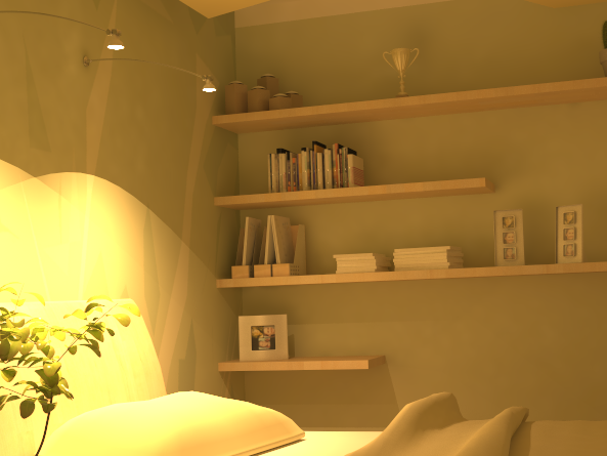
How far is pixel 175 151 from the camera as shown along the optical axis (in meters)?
4.13

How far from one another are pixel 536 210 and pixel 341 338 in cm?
115

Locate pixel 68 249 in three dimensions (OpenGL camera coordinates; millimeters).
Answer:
(-840, -77, -3325)

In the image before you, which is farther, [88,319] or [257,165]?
[257,165]

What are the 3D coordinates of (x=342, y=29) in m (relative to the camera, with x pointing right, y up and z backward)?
(0.20, 1.01, -4.61)

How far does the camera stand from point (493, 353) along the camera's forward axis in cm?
425

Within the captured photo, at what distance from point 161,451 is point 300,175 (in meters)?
2.09

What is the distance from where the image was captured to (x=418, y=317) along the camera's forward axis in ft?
14.4

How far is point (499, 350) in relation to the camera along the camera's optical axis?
424 centimetres

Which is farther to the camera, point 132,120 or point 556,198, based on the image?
point 556,198

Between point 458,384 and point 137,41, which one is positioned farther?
point 458,384

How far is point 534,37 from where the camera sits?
168 inches

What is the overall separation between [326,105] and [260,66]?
0.62m

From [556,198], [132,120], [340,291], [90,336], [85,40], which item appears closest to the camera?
[90,336]

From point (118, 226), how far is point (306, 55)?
1.54 metres

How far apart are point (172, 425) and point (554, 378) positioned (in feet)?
7.01

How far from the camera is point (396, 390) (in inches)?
173

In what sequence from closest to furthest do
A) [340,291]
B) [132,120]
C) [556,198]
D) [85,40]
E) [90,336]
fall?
[90,336] < [85,40] < [132,120] < [556,198] < [340,291]

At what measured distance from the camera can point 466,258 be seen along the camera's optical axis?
4.32 meters

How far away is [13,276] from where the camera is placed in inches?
120

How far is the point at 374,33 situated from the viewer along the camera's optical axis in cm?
455

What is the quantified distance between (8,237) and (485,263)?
7.29ft

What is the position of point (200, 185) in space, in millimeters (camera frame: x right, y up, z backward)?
(-485, 198, -4335)
